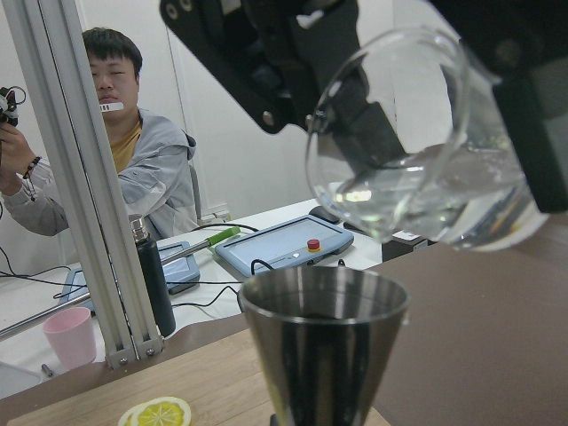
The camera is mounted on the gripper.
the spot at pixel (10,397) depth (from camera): 49.2 cm
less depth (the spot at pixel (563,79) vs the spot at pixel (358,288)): The spot at pixel (563,79)
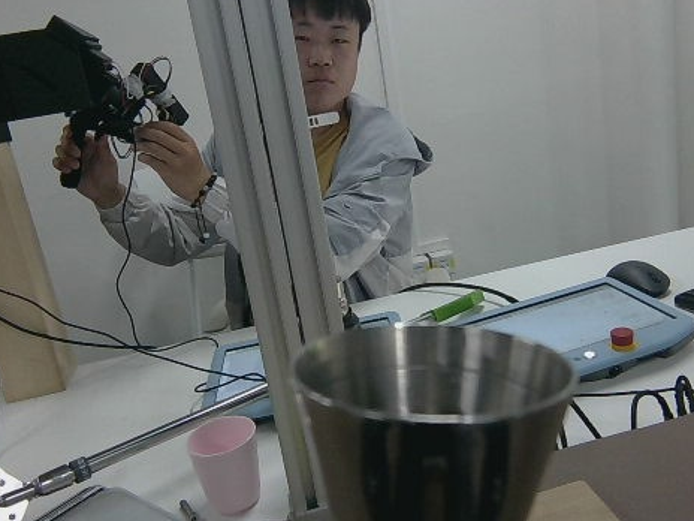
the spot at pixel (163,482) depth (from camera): 83.3 cm
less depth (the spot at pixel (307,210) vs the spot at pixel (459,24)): The spot at pixel (307,210)
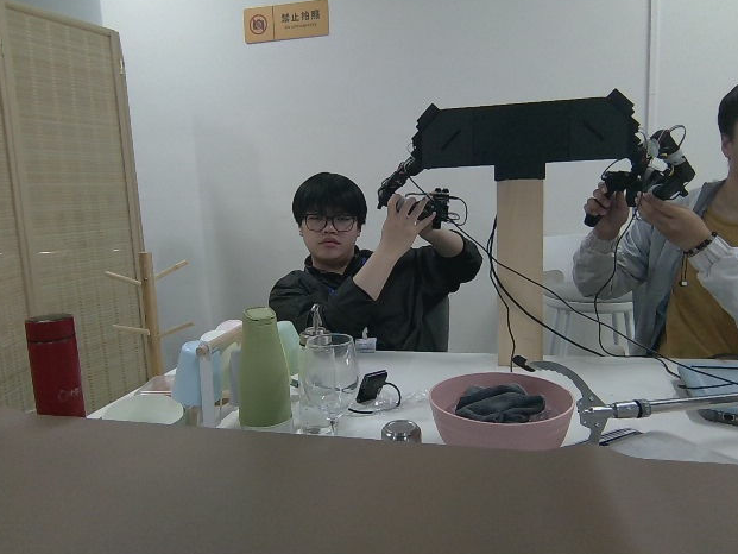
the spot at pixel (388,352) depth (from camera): 131.4 cm
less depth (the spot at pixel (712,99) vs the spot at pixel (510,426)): The spot at pixel (510,426)
